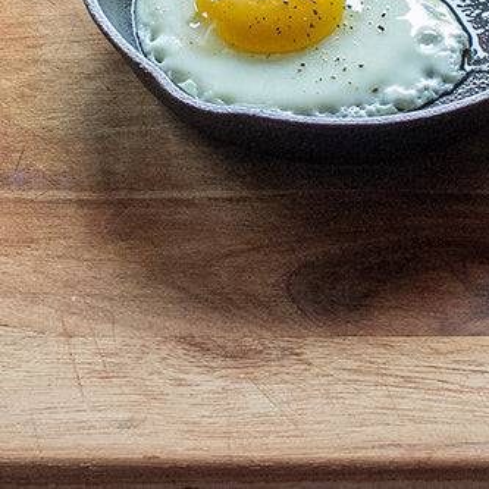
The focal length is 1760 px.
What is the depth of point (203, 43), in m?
0.549
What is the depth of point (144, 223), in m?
0.520
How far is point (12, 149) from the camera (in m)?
0.536
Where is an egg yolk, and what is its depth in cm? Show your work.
Position in the image: (272, 0)
Edges: (196, 0), (344, 0)
Size in the image = 344 - 196 = 148 px
Actual size ≈ 4.7 cm
Distance from the camera = focal length · actual size / size in the image = 1760 · 4.7 / 148 = 55.9 cm
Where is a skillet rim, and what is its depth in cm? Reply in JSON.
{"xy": [288, 118], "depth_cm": 49.2}
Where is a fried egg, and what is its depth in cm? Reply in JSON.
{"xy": [297, 28], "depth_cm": 55.0}
